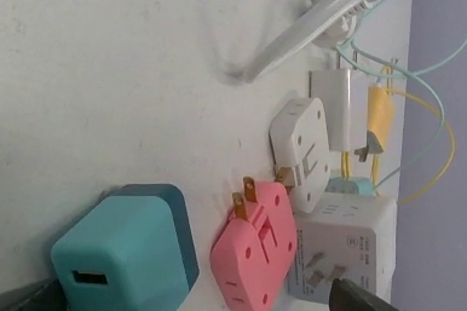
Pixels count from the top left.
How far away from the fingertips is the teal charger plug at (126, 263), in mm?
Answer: 25
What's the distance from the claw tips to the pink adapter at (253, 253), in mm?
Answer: 92
